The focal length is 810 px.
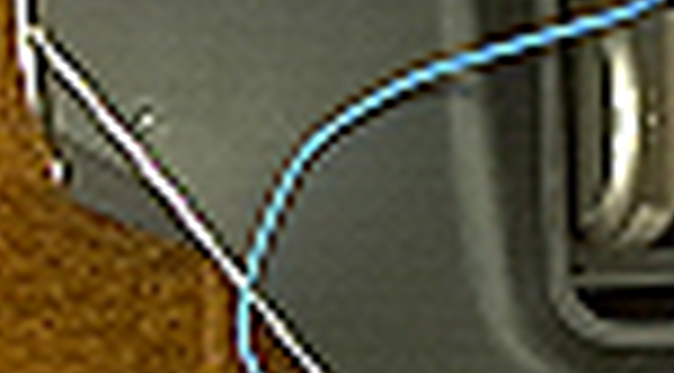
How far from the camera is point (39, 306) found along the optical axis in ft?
2.28

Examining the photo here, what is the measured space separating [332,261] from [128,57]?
0.13 metres

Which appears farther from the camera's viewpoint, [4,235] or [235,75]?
[4,235]

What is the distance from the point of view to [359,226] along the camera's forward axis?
1.245 feet

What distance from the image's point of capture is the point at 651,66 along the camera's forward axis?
29.6 centimetres

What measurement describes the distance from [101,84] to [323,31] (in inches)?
3.96

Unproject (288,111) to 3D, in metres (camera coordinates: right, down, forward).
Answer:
(-0.021, -0.034, 0.383)

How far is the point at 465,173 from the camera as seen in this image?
14.80 inches

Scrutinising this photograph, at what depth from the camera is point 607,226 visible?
0.33 m

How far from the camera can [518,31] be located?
14.18 inches

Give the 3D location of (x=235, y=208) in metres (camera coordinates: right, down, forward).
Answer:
(-0.045, 0.011, 0.380)

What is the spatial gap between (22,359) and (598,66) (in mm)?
558

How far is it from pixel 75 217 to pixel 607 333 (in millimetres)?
468

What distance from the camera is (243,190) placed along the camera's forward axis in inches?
15.00

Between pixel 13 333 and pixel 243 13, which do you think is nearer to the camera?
pixel 243 13

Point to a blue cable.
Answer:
[252,324]

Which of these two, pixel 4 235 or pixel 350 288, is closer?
pixel 350 288

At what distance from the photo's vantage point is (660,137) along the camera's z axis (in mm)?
292
